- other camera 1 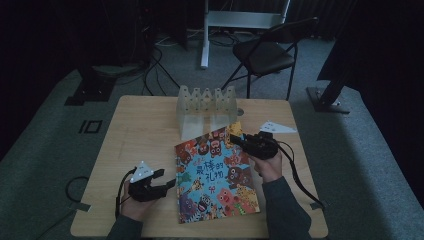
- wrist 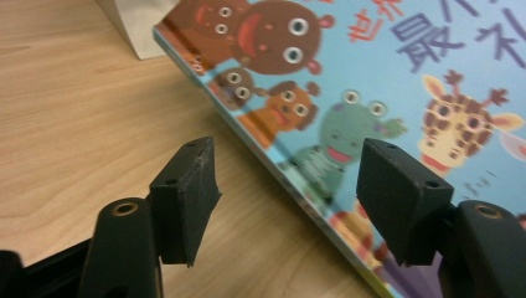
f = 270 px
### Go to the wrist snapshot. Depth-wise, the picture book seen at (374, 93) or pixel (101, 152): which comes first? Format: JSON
{"estimate": "picture book seen at (374, 93)"}

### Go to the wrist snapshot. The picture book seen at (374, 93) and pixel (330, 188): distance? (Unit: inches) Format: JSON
{"estimate_in": 2.3}

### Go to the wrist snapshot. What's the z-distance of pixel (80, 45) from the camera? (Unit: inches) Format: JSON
{"estimate_in": 9.5}

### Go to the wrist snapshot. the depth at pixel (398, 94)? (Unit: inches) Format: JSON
{"estimate_in": 5.9}

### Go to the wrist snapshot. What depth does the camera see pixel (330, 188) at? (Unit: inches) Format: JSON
{"estimate_in": 5.9}

